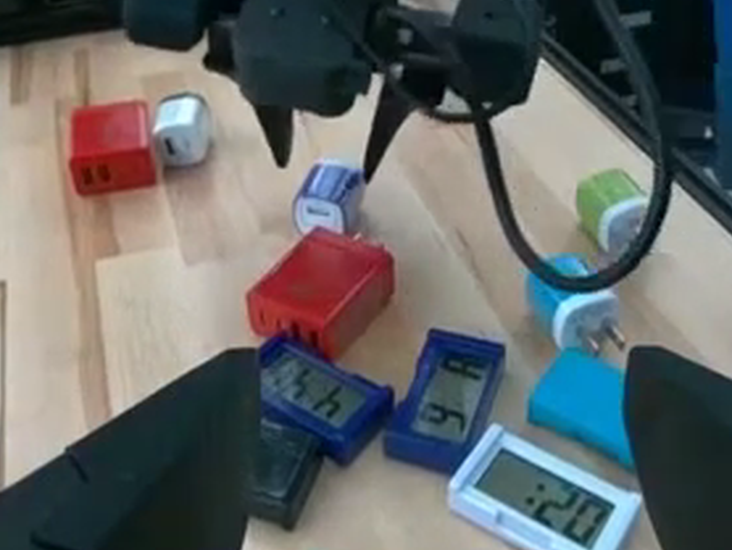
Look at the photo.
Using the usual image convention with the origin at the top-left corner, which has a greater row index: the grey display seen at (546, 501) or the red cube seen at (322, 285)? -> the grey display
Consider two statements: the red cube seen at (322, 285) is to the right of the teal block seen at (583, 403), and the red cube seen at (322, 285) is to the left of the teal block seen at (583, 403). Which statement fails, the second claim or the first claim? -> the first claim
With y growing downward, would a filter keeping objects whose y is greater than the y of the grey display seen at (546, 501) keep the red cube seen at (322, 285)? -> no
In a mirror-image copy of this picture, where would the red cube seen at (322, 285) be relative to the teal block seen at (583, 403): right or left? -> right
